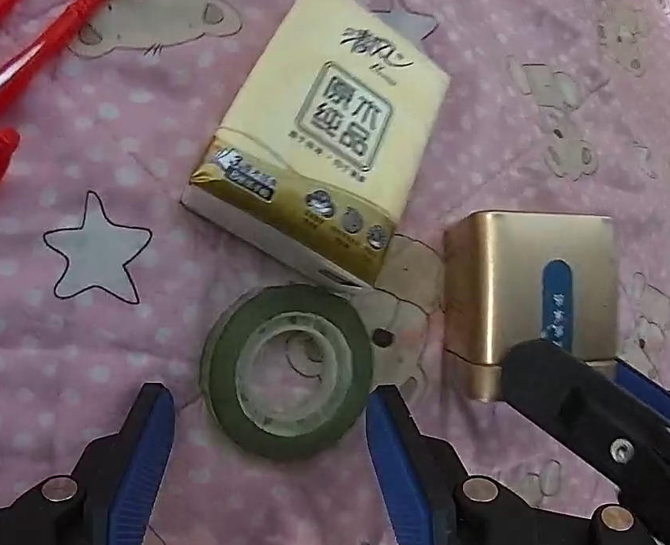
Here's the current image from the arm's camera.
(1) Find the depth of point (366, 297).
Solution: It's about 5.8in away.
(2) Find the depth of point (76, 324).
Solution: It's about 4.2in away.
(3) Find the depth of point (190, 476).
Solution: It's about 4.7in away.
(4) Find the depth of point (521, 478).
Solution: It's about 7.0in away.
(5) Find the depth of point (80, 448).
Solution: It's about 4.2in away.
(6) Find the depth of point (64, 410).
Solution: It's about 4.1in away.
